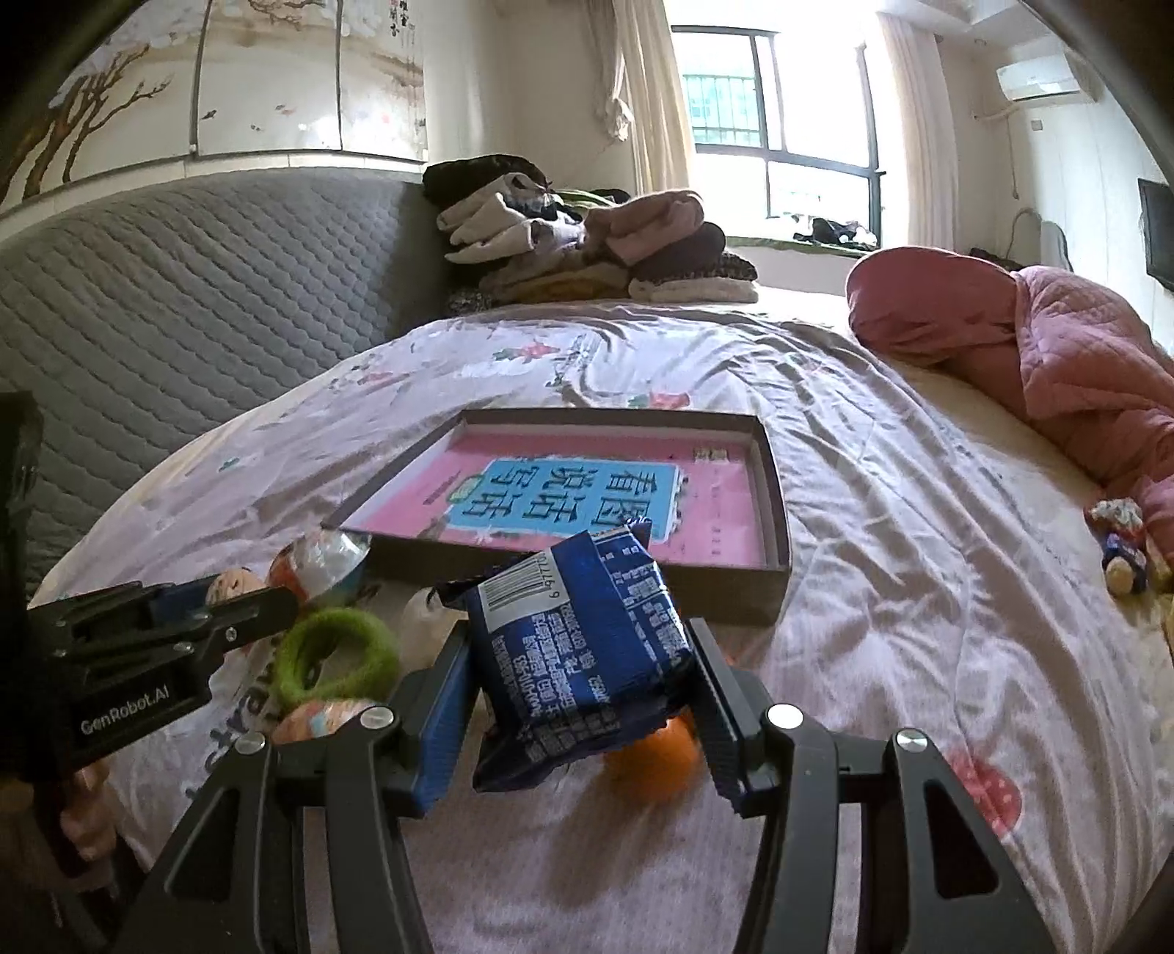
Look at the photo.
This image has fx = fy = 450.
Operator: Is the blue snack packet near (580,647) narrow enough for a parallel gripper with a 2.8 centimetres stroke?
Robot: no
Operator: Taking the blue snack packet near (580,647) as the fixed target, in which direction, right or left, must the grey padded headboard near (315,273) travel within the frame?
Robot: right
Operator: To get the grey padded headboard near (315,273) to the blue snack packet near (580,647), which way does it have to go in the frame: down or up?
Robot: down
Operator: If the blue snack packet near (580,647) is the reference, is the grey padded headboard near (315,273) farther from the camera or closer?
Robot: farther
